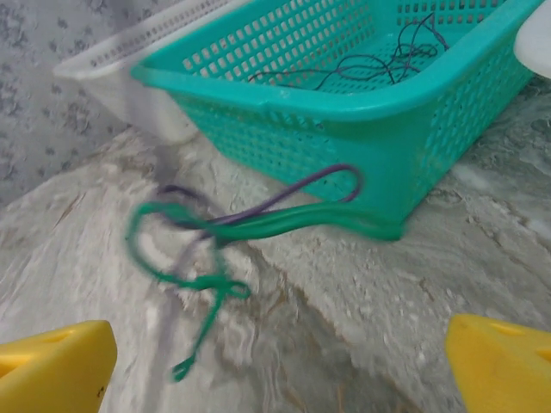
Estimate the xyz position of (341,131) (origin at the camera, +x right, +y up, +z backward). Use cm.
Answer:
(2.7, 3.2, -14.2)

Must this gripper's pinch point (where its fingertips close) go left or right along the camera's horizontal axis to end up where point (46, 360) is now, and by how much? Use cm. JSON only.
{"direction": "left", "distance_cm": 4.9}

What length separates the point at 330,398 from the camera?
0.481 ft

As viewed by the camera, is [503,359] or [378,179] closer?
[503,359]

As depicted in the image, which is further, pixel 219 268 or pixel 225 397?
pixel 219 268

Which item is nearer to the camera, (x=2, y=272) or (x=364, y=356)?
(x=364, y=356)

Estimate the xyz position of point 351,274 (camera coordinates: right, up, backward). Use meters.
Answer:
(0.042, -0.039, -0.190)

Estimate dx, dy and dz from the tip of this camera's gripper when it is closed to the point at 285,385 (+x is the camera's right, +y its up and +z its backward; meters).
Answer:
(0.003, -0.049, -0.063)

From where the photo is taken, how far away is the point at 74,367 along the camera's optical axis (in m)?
0.078

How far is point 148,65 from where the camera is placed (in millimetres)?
278

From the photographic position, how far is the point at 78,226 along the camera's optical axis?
31.9 cm

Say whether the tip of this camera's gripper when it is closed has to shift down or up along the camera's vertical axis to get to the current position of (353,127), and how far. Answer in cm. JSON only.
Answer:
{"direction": "up", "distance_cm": 6.7}

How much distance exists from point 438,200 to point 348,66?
23.9 centimetres

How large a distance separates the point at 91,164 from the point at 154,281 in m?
0.263

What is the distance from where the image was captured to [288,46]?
0.356m

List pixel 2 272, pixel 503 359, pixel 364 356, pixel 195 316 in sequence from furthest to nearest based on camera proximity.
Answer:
1. pixel 2 272
2. pixel 195 316
3. pixel 364 356
4. pixel 503 359

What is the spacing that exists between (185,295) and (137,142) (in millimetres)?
285

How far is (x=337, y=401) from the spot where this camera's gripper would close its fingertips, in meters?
0.076

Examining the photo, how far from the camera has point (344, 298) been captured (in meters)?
0.181

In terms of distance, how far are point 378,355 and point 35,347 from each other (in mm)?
134

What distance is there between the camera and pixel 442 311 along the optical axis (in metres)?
0.160

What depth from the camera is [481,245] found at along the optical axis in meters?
0.179

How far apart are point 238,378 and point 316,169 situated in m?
0.118

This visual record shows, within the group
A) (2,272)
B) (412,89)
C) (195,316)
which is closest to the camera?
(412,89)

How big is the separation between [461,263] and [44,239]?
353 millimetres

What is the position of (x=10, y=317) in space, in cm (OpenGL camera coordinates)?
(-20.1, -8.4, -25.1)

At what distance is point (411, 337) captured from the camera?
0.510 ft
